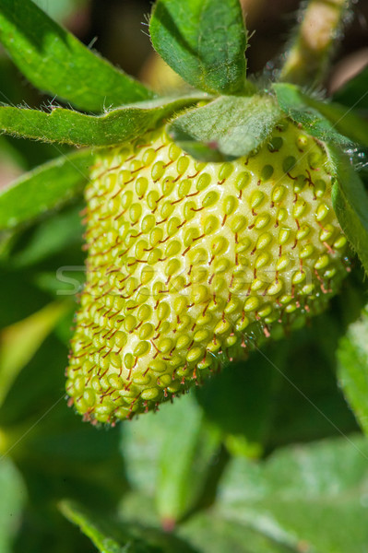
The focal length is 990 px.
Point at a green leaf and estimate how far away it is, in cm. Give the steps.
Pixel: (171, 455)
Opposite edges: (167, 525), (177, 399)
Span in the image = √((177 − 167)² + (525 − 399)²) = 126 px
True span ≈ 1.2 cm
Depth = focal length × true span / span in the image = 990 × 1.2 / 126 = 9.4 cm
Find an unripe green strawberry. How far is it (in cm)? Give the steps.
Pixel: (196, 264)
Opposite edges: (66, 388), (321, 147)
Span in the image = √((321 − 66)² + (388 − 147)²) = 351 px
True span ≈ 2.5 cm
Depth = focal length × true span / span in the image = 990 × 2.5 / 351 = 7.1 cm
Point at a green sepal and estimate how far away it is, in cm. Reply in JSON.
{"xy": [226, 127], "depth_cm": 6.7}
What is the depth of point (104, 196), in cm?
7.6
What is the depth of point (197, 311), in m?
0.070
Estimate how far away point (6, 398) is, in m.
0.092
